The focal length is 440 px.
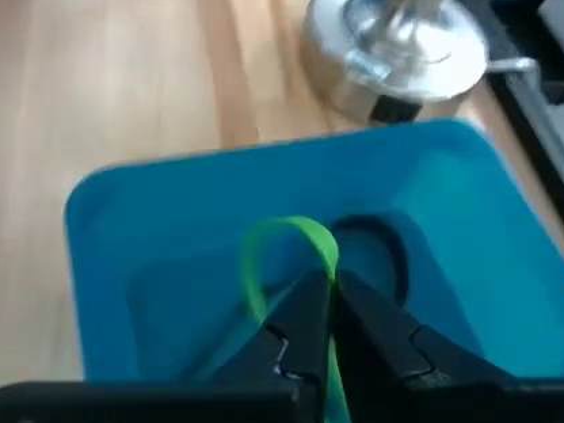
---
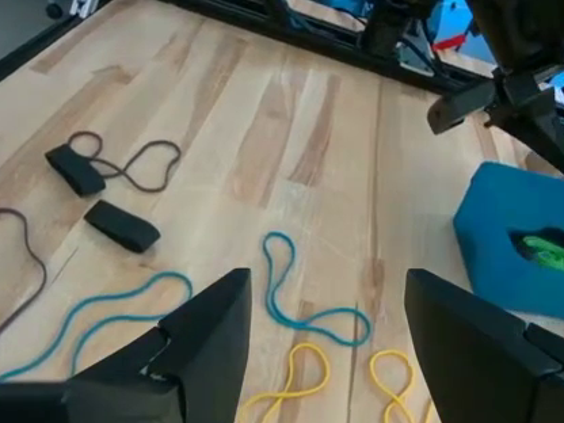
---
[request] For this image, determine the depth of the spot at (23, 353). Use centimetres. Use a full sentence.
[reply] The depth at the spot at (23, 353) is 26.2 cm.
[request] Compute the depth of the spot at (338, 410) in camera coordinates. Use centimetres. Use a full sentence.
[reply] The depth at the spot at (338, 410) is 28.2 cm.
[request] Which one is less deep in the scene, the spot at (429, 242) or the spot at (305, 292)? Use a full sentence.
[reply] The spot at (429, 242) and the spot at (305, 292) differ in depth, and the closer of them is the spot at (305, 292).
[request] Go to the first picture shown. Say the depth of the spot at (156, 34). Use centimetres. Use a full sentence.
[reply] The distance between the lens and the spot at (156, 34) is 30.0 cm.
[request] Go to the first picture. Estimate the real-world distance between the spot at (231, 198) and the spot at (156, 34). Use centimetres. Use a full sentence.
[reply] Measured point to point, the spot at (231, 198) and the spot at (156, 34) are 16.3 cm apart.
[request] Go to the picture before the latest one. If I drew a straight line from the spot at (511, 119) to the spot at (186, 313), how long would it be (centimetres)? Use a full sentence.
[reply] A string stretched from the spot at (511, 119) to the spot at (186, 313) would measure 25.9 cm.
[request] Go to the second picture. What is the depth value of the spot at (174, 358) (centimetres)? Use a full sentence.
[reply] The camera sees the spot at (174, 358) at a depth of 6.3 cm.
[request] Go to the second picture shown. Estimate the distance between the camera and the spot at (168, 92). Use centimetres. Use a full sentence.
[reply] The spot at (168, 92) sits 47.5 cm from the camera.
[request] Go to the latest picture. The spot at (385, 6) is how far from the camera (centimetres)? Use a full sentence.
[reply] The estimated depth of the spot at (385, 6) from the camera is 58.6 cm.
